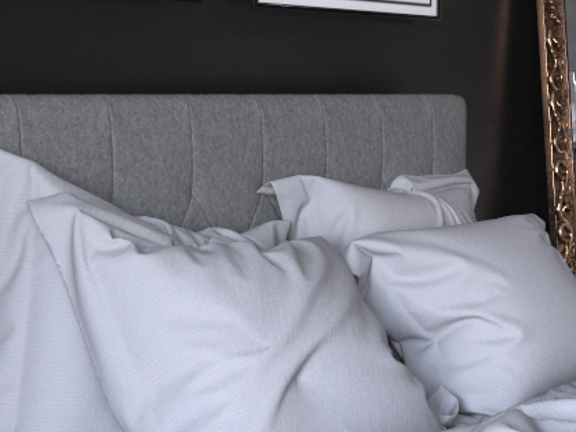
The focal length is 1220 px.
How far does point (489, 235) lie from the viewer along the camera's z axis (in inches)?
114

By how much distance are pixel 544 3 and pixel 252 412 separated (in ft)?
7.60

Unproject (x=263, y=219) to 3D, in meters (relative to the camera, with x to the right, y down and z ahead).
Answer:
(-0.06, 0.01, 2.95)

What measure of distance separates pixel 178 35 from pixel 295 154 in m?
0.41

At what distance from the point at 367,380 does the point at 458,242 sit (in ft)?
2.02

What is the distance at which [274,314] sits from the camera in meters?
2.26

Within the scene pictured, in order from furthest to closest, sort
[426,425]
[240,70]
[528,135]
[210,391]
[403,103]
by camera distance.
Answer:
[528,135] → [403,103] → [240,70] → [426,425] → [210,391]

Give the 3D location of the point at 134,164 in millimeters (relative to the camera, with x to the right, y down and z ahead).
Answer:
(-334, -113, 2659)

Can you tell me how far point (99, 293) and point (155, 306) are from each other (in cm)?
11

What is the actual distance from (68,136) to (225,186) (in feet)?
1.50

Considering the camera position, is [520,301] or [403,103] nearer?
[520,301]

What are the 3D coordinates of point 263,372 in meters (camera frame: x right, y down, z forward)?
(-0.04, 0.27, 2.17)

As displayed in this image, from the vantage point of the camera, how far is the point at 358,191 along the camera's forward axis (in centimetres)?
299

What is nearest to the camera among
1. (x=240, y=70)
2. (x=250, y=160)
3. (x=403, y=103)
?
(x=250, y=160)

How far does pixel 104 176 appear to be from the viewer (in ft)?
8.54

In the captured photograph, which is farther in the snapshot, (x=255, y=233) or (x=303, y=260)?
(x=255, y=233)

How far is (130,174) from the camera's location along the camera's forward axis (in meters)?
2.65

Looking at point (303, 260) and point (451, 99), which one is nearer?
point (303, 260)

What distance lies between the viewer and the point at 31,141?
2.47 metres

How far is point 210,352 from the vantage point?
218cm

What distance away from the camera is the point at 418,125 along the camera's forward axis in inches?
134

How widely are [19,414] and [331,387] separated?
22.8 inches

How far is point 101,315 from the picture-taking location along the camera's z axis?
7.36 feet
